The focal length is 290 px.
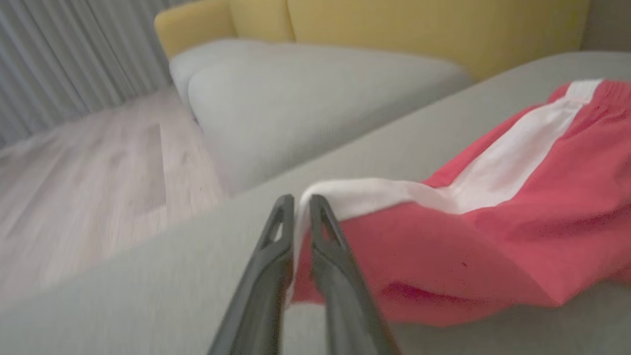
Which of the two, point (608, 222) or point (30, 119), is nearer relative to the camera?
point (608, 222)

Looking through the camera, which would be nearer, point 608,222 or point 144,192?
point 608,222

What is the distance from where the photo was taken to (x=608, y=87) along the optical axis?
0.187 meters

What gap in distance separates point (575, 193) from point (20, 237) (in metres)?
1.712

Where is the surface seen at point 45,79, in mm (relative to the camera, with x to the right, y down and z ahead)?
(-2653, -965, 2652)

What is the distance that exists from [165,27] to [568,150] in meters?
2.752

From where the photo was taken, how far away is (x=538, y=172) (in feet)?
0.603

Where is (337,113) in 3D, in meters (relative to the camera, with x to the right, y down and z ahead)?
(0.043, -0.123, 0.571)

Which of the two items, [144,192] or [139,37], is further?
[139,37]

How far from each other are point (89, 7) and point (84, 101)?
914 millimetres

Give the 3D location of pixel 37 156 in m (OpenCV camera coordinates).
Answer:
(-2.133, -0.160, 2.073)

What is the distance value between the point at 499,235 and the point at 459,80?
0.584 metres

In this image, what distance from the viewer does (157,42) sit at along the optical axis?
2.984m

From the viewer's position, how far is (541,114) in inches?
8.08

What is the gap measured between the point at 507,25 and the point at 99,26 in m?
3.465

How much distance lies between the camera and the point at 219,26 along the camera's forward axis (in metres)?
2.398

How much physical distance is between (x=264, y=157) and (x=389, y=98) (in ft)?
0.907

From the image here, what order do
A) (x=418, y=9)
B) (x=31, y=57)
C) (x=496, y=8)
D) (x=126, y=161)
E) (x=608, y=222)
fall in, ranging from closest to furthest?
1. (x=608, y=222)
2. (x=496, y=8)
3. (x=418, y=9)
4. (x=126, y=161)
5. (x=31, y=57)

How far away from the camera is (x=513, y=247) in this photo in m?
0.165

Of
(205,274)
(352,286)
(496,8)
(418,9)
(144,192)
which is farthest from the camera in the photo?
(144,192)

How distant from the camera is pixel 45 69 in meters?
2.620

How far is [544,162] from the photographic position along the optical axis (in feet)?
0.609

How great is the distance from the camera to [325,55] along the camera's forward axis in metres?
0.913
